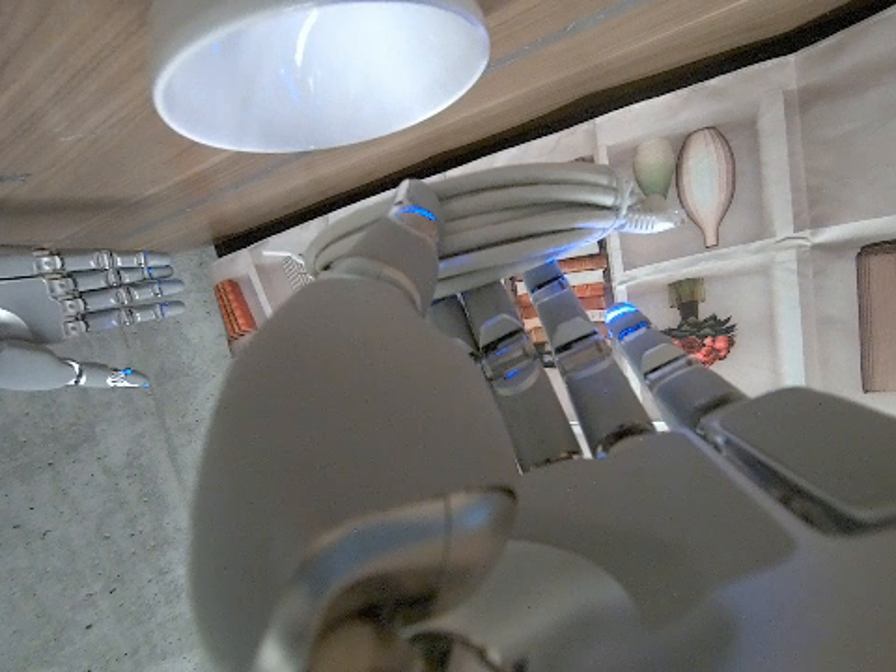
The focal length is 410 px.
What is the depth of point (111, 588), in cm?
76.2
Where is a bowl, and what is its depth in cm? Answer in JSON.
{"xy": [318, 68], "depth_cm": 20.9}
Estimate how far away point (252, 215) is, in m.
0.719
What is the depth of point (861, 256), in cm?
45.2
